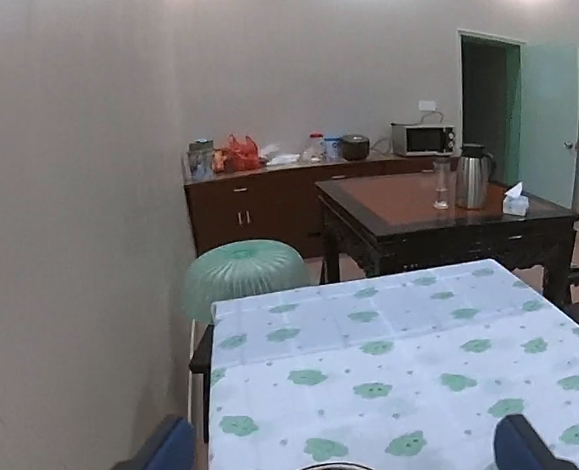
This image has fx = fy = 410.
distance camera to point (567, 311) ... 1.43 m
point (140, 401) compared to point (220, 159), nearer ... point (140, 401)
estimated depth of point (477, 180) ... 1.50 m
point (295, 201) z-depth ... 3.17 m
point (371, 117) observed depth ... 3.45 m
